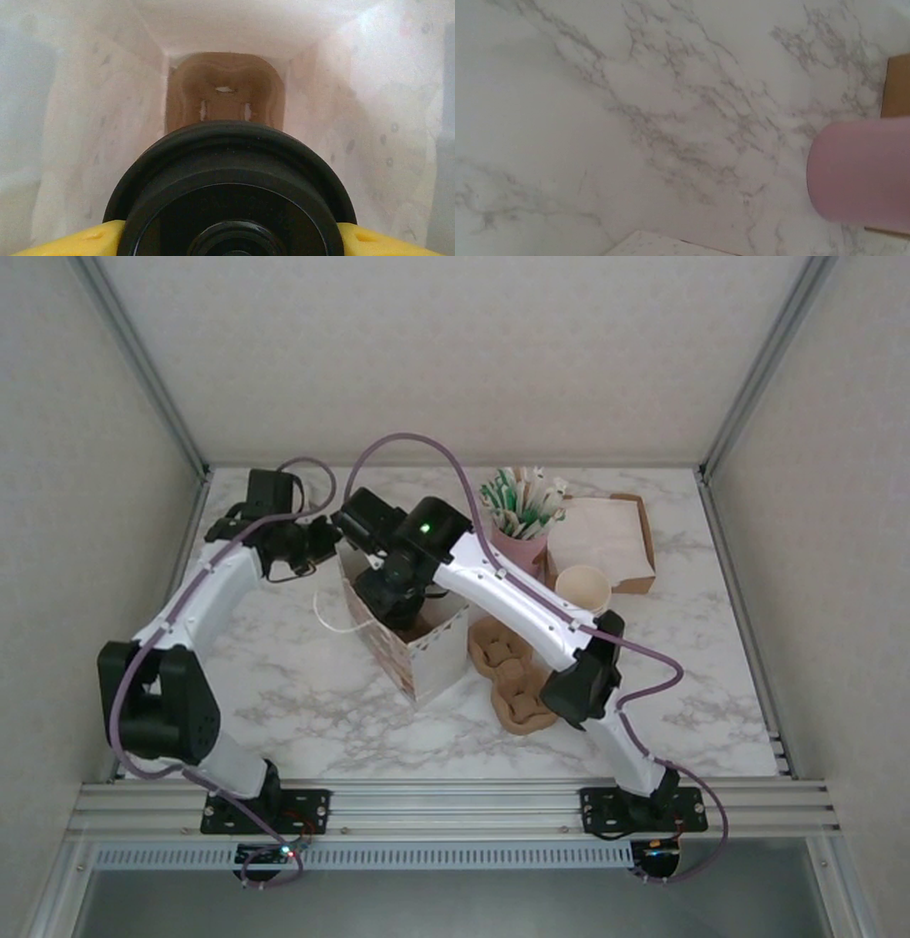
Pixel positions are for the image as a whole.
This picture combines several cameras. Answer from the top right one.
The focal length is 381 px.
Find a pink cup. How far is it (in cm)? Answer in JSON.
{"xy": [899, 182], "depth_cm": 30.2}
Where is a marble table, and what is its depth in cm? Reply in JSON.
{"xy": [549, 88], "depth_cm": 24.0}
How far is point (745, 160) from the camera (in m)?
0.329
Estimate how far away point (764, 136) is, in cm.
34.0
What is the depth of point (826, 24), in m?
0.378
